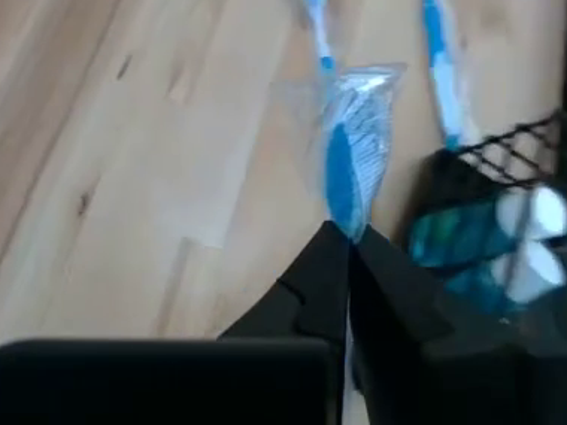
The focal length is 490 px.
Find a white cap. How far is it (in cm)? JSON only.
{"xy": [549, 215], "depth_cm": 21.8}
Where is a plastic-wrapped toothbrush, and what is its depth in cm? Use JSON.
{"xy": [457, 126], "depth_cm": 33.5}
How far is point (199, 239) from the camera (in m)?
0.257
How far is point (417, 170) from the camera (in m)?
0.319
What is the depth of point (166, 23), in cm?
27.8
